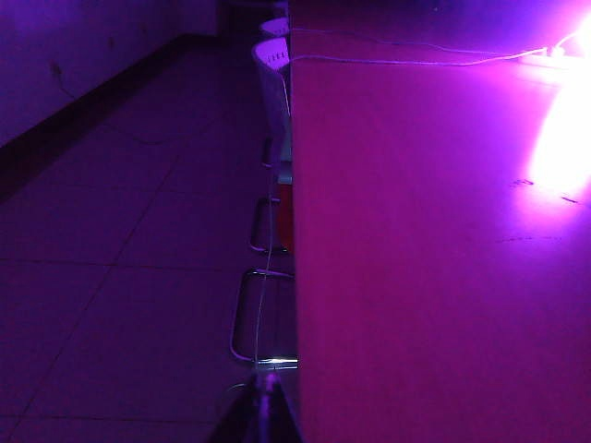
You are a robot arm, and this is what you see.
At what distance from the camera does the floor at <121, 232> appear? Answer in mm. 1897 millimeters
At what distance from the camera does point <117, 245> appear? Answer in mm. 1812 millimeters
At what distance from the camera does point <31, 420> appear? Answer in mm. 1117 millimeters
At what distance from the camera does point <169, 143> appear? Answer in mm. 2831 millimeters
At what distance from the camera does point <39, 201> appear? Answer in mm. 2070 millimeters
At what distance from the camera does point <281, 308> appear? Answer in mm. 1541 millimeters
